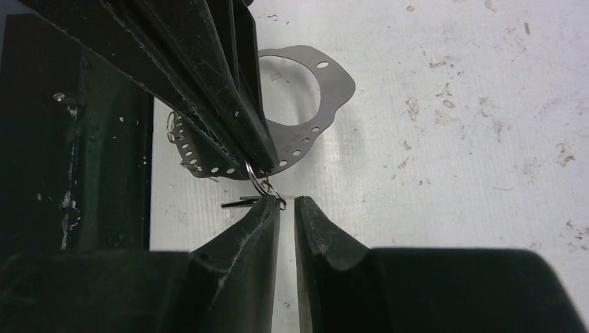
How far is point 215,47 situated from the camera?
10.0cm

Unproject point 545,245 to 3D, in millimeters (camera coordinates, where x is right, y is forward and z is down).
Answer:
(203, 238, 64)

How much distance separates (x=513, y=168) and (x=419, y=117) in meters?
0.089

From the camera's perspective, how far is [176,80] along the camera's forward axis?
103mm

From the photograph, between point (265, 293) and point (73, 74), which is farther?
point (73, 74)

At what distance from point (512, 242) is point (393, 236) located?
0.096 meters

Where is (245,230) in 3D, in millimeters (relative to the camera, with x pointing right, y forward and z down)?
(-15, 98, 21)

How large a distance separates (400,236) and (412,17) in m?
0.202

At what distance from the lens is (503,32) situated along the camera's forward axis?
10.97 inches

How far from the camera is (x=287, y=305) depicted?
9.02 inches

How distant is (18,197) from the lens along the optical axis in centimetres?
24.5

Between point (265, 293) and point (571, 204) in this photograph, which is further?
point (571, 204)

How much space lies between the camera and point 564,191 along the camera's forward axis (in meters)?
0.248

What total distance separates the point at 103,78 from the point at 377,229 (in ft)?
0.889

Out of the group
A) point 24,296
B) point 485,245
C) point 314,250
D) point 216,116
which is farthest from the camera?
point 485,245

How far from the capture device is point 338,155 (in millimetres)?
253

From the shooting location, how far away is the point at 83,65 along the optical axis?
26.9cm
